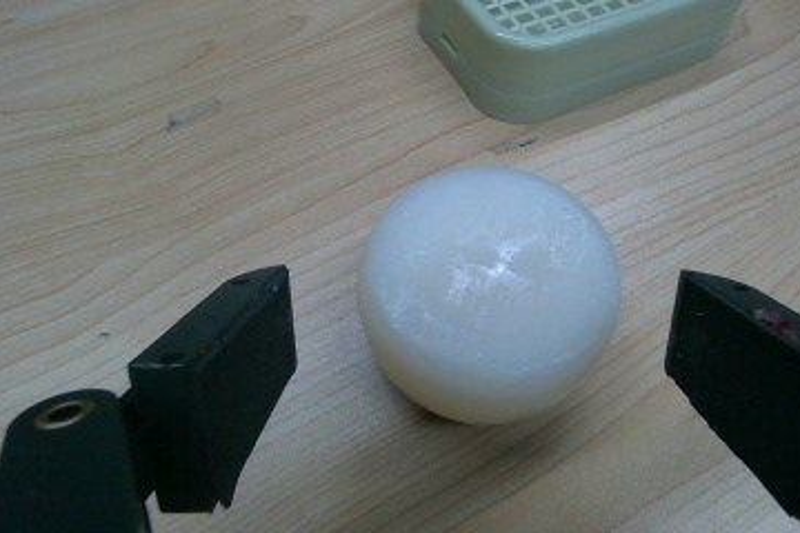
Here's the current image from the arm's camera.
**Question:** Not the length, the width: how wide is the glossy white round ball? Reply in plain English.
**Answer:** I'd say 6.1 cm.

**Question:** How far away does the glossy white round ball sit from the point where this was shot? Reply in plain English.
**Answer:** Around 10.8 cm.

